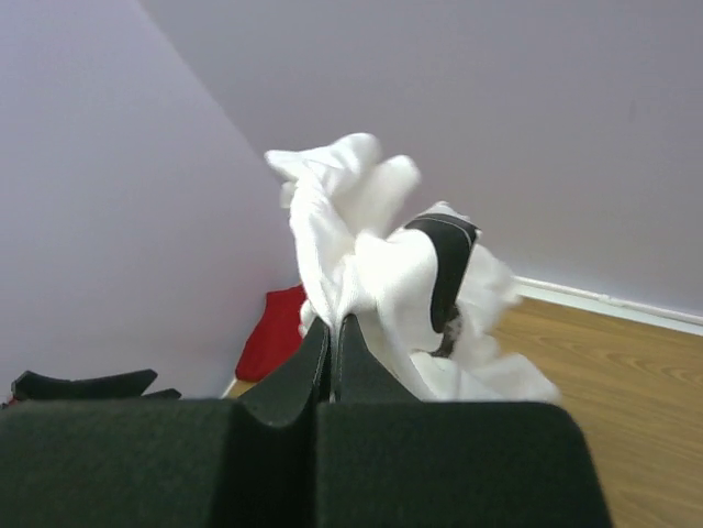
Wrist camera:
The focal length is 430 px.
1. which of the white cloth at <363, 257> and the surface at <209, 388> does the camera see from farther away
surface at <209, 388>
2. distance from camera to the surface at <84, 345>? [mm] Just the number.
691
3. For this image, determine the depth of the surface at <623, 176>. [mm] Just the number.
479
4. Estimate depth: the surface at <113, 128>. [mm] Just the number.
668
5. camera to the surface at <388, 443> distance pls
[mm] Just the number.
32
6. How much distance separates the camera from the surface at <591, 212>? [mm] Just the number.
544
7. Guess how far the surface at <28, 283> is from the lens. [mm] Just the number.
618
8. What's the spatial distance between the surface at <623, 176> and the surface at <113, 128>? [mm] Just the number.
714
